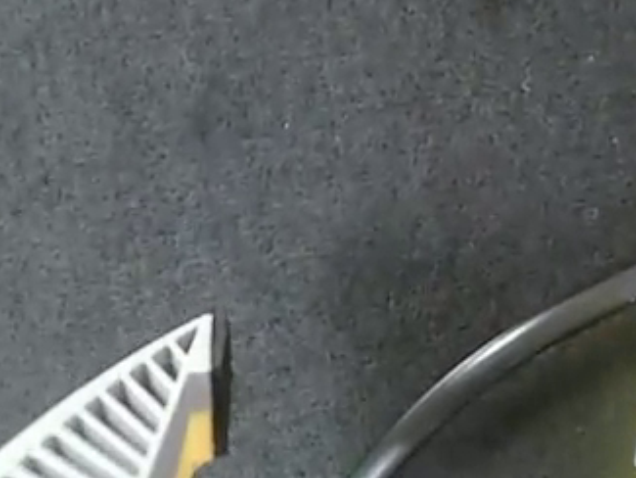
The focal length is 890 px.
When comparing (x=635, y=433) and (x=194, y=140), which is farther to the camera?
(x=194, y=140)

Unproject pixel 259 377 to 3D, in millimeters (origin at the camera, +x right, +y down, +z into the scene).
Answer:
(-10, 24, 154)

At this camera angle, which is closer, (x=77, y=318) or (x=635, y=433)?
(x=635, y=433)

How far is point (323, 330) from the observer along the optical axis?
0.152 meters

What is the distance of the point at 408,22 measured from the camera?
15.3 cm

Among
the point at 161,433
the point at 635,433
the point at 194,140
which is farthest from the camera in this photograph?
the point at 194,140

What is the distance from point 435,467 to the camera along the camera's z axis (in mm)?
146

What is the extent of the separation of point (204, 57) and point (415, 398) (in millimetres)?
71

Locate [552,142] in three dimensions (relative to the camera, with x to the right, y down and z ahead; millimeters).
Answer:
(38, -16, 146)

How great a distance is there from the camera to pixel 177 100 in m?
0.162

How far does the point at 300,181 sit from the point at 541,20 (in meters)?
0.048

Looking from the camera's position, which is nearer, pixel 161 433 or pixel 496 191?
pixel 161 433

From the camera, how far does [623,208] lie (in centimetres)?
14.3

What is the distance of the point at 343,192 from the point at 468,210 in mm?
21

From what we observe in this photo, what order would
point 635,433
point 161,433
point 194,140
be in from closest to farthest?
point 161,433
point 635,433
point 194,140

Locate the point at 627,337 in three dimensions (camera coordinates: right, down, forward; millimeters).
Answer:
(48, 15, 142)

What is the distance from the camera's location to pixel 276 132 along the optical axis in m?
0.157

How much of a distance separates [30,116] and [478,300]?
91 millimetres

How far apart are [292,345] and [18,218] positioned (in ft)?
0.194

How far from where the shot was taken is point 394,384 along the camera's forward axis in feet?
0.489

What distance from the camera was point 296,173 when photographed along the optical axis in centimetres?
15.6

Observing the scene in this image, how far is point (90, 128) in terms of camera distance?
16.6 centimetres

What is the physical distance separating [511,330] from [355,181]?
0.036 meters
